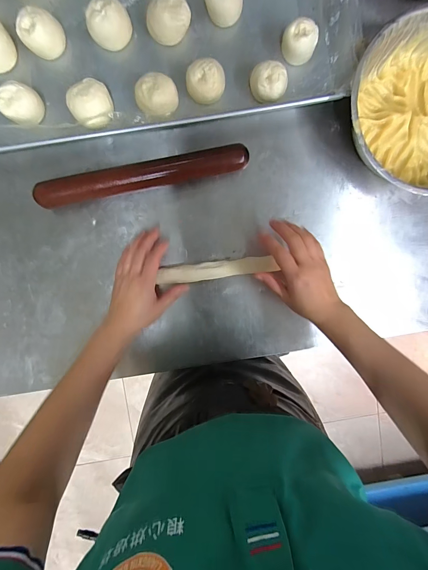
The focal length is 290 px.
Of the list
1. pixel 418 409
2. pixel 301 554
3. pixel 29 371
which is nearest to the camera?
pixel 301 554

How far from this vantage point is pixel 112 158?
0.468 m

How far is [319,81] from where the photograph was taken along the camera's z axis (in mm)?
458

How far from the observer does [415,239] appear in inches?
20.18

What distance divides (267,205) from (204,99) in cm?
18.6

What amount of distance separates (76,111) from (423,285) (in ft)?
2.078

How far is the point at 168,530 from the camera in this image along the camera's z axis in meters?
0.185

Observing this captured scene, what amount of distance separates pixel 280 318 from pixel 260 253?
116 mm

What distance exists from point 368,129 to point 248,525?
0.544 m

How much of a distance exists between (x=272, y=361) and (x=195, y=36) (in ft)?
2.132

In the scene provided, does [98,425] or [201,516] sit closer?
[201,516]

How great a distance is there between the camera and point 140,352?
0.487 m

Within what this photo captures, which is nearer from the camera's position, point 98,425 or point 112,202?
point 112,202

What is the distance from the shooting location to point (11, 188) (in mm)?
467

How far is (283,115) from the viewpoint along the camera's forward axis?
1.537 ft

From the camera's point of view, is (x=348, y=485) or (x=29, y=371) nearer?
(x=348, y=485)

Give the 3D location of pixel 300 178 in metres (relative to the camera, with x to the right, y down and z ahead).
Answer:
(0.145, -0.179, 0.485)

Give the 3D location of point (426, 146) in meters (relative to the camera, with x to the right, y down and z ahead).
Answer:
(0.347, -0.226, 0.472)

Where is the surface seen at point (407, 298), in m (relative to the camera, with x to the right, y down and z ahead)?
(0.352, 0.025, 0.527)

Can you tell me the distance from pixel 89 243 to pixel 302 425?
39.9 cm

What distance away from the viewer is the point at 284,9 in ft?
1.504

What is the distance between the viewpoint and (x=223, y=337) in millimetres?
500

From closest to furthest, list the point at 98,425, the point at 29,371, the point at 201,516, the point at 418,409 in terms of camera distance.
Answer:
1. the point at 201,516
2. the point at 418,409
3. the point at 29,371
4. the point at 98,425
